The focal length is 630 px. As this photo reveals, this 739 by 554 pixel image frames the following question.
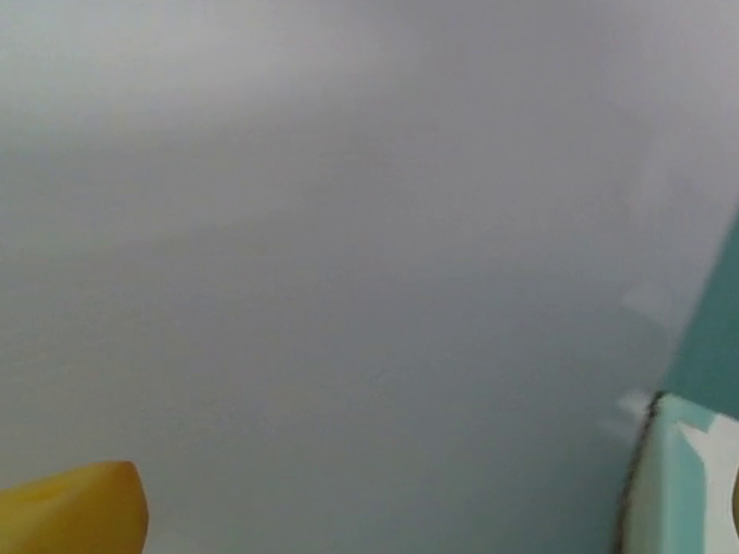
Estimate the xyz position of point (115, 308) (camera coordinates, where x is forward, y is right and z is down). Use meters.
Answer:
(0.140, -0.055, 0.007)

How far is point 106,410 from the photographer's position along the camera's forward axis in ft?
0.444

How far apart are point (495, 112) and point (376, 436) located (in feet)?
0.424

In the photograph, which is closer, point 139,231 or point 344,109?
point 139,231

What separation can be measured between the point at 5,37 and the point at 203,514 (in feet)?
0.367

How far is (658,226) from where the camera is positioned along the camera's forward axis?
0.288 metres

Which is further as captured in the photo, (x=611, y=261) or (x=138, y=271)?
(x=611, y=261)

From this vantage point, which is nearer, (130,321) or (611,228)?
(130,321)

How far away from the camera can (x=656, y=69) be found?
0.322 m

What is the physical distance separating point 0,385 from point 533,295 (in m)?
0.164

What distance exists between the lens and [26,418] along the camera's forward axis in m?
0.127

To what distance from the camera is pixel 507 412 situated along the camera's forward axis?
8.03 inches

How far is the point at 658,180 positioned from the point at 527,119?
9.8 centimetres

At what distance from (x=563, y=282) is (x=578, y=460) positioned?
6.5cm

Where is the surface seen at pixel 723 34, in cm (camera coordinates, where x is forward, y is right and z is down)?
(39.2, 23.5, -16.0)

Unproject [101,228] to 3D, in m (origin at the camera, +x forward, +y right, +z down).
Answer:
(0.142, -0.059, -0.011)

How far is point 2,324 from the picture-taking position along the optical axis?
0.128 metres

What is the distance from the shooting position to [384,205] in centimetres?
19.1

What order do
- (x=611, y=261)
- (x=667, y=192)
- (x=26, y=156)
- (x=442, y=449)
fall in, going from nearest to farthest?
(x=26, y=156) < (x=442, y=449) < (x=611, y=261) < (x=667, y=192)

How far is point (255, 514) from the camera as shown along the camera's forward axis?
0.488 ft

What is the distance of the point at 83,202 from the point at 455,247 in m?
0.111

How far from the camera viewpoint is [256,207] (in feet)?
0.543

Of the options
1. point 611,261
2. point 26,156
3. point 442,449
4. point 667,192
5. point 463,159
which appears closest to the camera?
point 26,156
